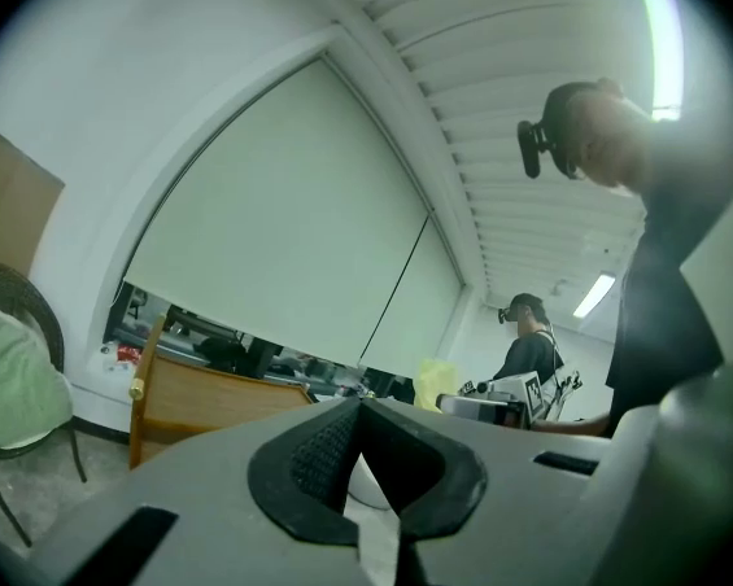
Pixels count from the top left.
Comparing how far the spot at (489,385) and the spot at (426,249) are from the camera, the nearer is the spot at (489,385).
The estimated depth of the spot at (370,335) from the camera is 6 feet.
The camera sees the spot at (402,153) at a depth of 5 feet.
Between the spot at (318,381) and the spot at (431,138), the one that lies farther from the camera is the spot at (318,381).
The camera sees the spot at (470,166) at a depth of 5 feet.
As the crow flies, the spot at (402,153) to the spot at (318,381) is 7 feet.
